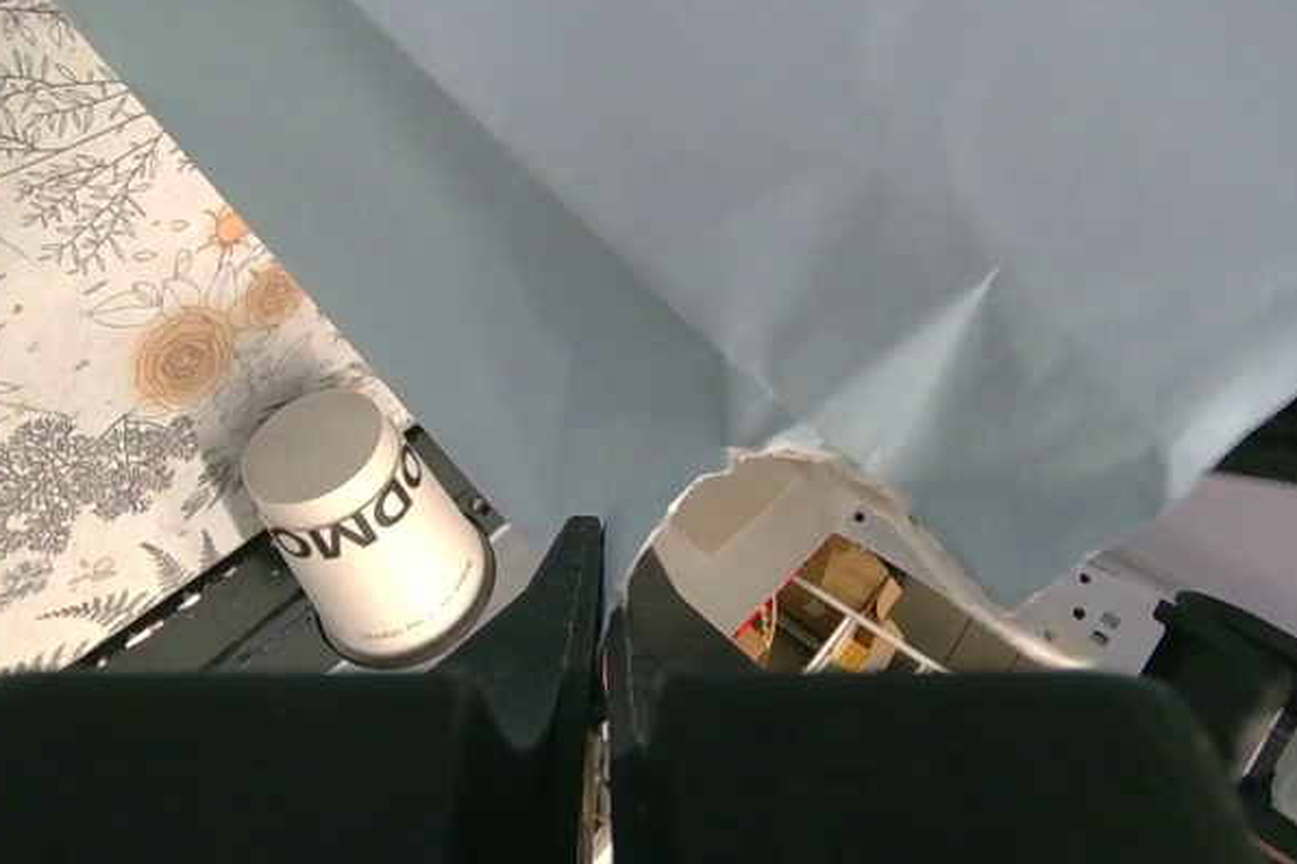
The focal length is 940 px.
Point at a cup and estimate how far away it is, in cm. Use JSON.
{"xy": [388, 556], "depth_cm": 39.0}
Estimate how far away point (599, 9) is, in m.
0.134
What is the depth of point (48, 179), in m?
0.279
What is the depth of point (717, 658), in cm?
8.6
